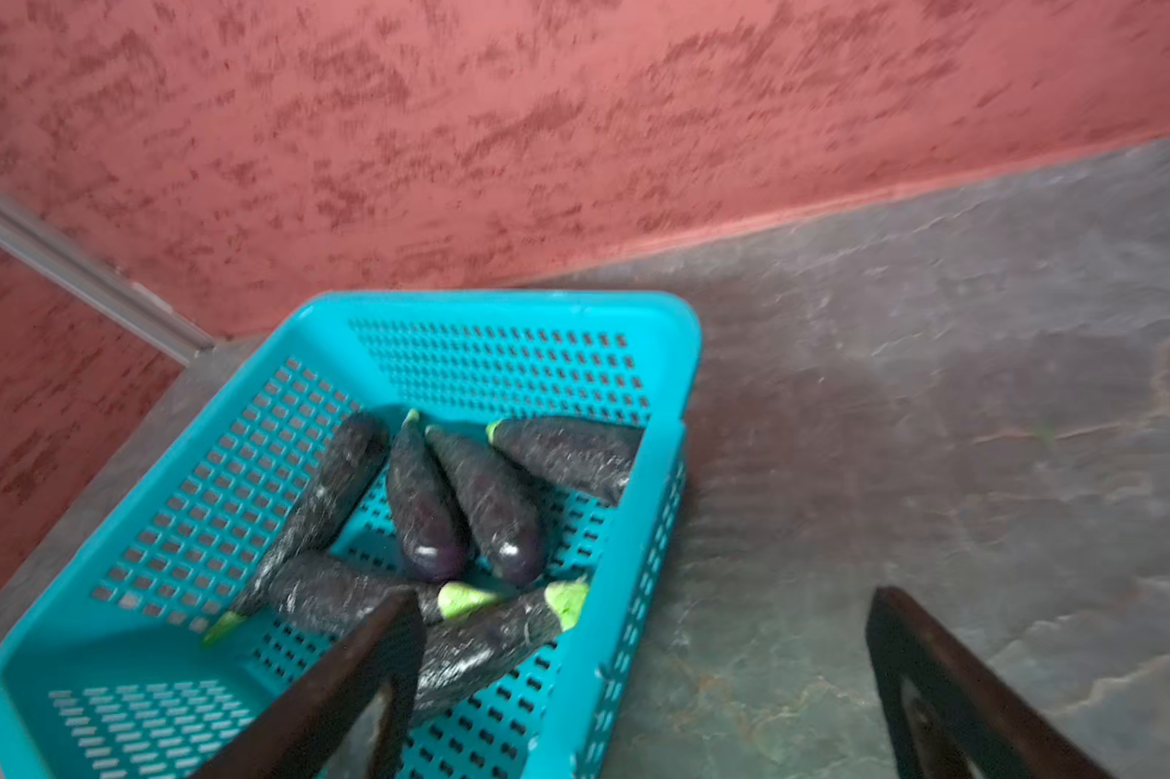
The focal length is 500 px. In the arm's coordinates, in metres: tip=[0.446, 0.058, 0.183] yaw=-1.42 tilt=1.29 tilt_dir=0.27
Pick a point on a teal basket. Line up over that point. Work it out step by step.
Teal basket: at (105, 700)
Going straight down, the gripper lands at: (797, 766)
Offset right in the image ~ -0.339 m
Offset up in the image ~ 0.030 m
Image right, in the arm's axes = (cos(yaw), sin(yaw)) = (cos(-1.42), sin(-1.42)) = (0.150, -0.989)
Image up, in the arm's axes = (-sin(yaw), cos(yaw)) = (0.989, 0.150)
Move = offset right * image right + offset up * image up = -0.339 * (0.150, -0.989) + 0.030 * (0.989, 0.150) = (-0.021, 0.340) m
New position = tip + move = (0.446, 0.058) + (-0.021, 0.340) = (0.425, 0.398) m
Length of the move = sqrt((-0.021)**2 + 0.340**2) = 0.341 m
Lined up to begin with (within 0.02 m)? 0.341 >= 0.02, so no
